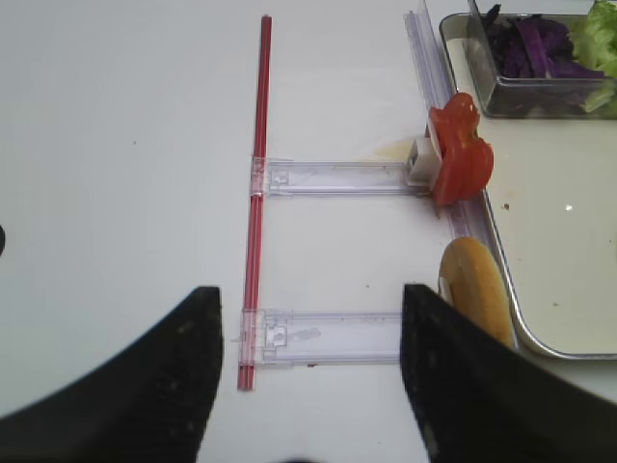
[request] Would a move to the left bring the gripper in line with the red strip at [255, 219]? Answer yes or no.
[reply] yes
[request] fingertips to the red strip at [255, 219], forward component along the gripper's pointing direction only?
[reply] Still 25.4 cm.
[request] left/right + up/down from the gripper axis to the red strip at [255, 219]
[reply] Go 4.3 cm to the left and 7.9 cm down.
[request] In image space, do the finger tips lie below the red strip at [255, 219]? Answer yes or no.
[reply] Yes.
